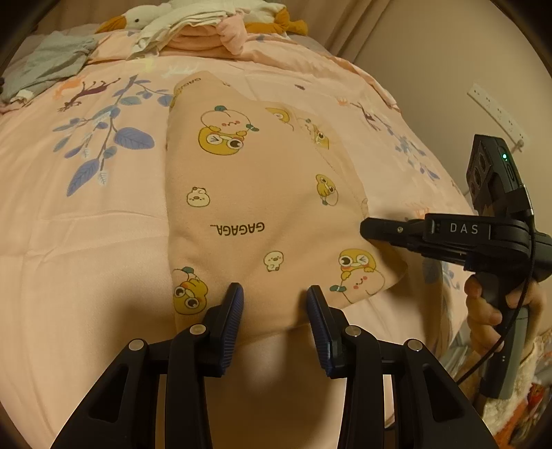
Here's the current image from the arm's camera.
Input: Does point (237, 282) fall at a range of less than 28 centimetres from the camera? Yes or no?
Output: yes
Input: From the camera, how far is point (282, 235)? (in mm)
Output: It's roughly 136 millimetres from the lens.
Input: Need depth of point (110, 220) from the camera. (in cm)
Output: I'd say 12 centimetres.
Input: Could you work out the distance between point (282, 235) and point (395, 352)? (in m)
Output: Roughly 0.09 metres.
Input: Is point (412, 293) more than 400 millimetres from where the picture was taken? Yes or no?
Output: no
